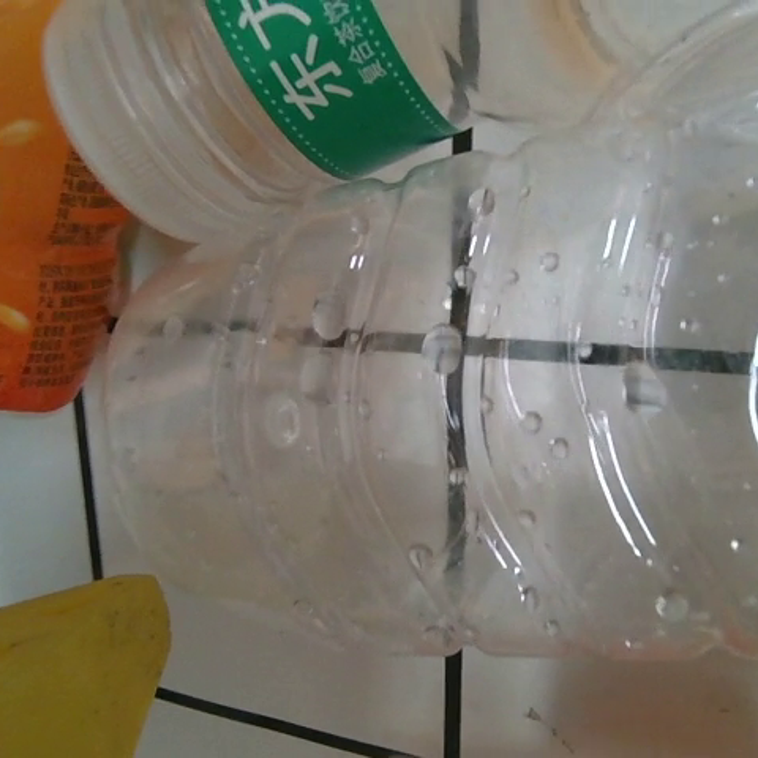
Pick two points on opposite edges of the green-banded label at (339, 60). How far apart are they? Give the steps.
Actual span ≈ 1.8 cm
Edge pixels: (266, 109), (386, 30)
Apparent span = √((386 − 266)² + (109 − 30)²) = 144 px
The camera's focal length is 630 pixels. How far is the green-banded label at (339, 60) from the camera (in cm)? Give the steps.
Depth = focal length × actual span / apparent span = 630 × 1.8 / 144 = 7.9 cm
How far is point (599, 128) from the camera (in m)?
0.11
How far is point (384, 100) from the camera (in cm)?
7.9
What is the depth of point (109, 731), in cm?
8.1
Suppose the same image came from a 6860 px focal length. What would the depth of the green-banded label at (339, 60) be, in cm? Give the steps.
Depth = focal length × actual span / apparent span = 6860 × 1.8 / 144 = 85.8 cm
